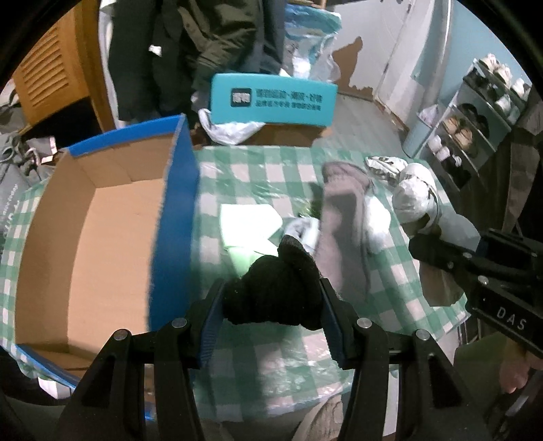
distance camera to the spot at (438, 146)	833mm
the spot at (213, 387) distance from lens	174mm
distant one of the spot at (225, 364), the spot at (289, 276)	The spot at (225, 364)
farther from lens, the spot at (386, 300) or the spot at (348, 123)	The spot at (348, 123)
